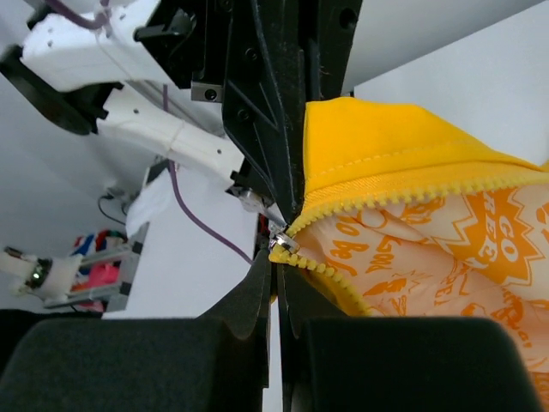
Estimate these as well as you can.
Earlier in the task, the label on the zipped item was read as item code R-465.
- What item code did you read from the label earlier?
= R-465
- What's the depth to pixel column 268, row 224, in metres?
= 0.645
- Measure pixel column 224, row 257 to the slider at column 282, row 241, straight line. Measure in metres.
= 0.570
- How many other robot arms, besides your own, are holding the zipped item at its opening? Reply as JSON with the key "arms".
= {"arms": 1}
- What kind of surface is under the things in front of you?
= They are over a plain white tabletop.
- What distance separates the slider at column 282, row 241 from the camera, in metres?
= 0.123
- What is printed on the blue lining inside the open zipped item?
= The lining isn't blue; it is whitish with orange comic-style lettering and shapes printed on it.
